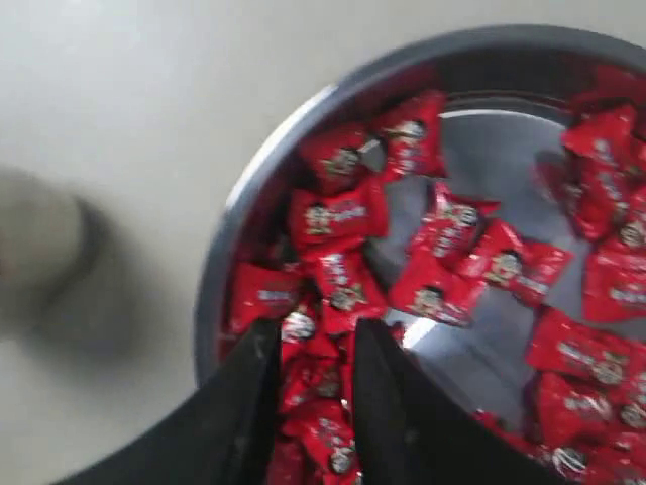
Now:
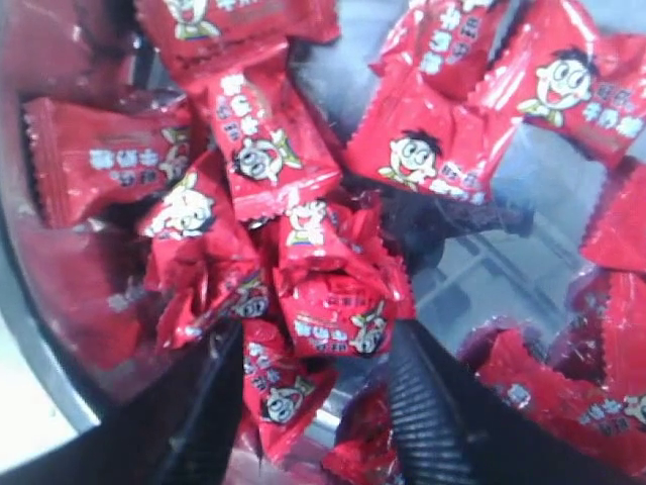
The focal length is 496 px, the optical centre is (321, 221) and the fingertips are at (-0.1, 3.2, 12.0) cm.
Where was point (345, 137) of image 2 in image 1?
[391, 288]
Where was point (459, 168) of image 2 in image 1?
[454, 307]
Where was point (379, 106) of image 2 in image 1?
[410, 272]
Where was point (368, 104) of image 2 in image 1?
[404, 270]
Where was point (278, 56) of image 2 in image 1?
[357, 244]
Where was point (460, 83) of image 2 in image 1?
[454, 262]
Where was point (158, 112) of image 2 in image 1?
[290, 271]
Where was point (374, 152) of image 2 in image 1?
[407, 296]
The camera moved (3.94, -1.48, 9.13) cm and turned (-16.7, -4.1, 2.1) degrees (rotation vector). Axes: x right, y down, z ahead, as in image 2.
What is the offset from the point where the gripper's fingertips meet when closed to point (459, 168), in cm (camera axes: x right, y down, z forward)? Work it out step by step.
In image 1: (454, 307)
Lens distortion: small
Corrected for the turn = (454, 307) rotated by (16.7, 4.1, -2.1) degrees = (493, 156)
Shift in x = 493 - 459 = 34 px
Pixels from centre = 493 - 321 = 172 px
Depth = (focal length * move right - pixels from centre * move ahead) / shift = (496 * 3.94 - 172 * 9.13) / 34 = (1954.24 - 1570.36) / 34 = 383.88 / 34 = 11.3 cm
Right of the camera = (x - centre x) * depth / focal length = (459 - 321) * 11.3 / 496 = 3.1 cm
Down from the camera = (y - centre y) * depth / focal length = (168 - 221) * 11.3 / 496 = -1.2 cm
Offset = (right, down, depth) - fingertips = (3.1, -1.2, 11.3) - (-0.1, 3.2, 12.0) = (3.2, -4.4, -0.7) cm
Between the fingers? no
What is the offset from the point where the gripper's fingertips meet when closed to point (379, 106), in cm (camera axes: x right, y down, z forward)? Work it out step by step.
In image 1: (410, 272)
Lens distortion: small
Corrected for the turn = (410, 272) rotated by (16.7, 4.1, -2.1) degrees = (448, 122)
Shift in x = 448 - 379 = 69 px
Pixels from centre = 448 - 321 = 127 px
Depth = (focal length * move right - pixels from centre * move ahead) / shift = (496 * 3.94 - 127 * 9.13) / 69 = (1954.24 - 1159.51) / 69 = 794.73 / 69 = 11.5 cm
Right of the camera = (x - centre x) * depth / focal length = (379 - 321) * 11.5 / 496 = 1.3 cm
Down from the camera = (y - centre y) * depth / focal length = (106 - 221) * 11.5 / 496 = -2.7 cm
Offset = (right, down, depth) - fingertips = (1.3, -2.7, 11.5) - (-0.1, 3.2, 12.0) = (1.4, -5.9, -0.5) cm
Between the fingers? no
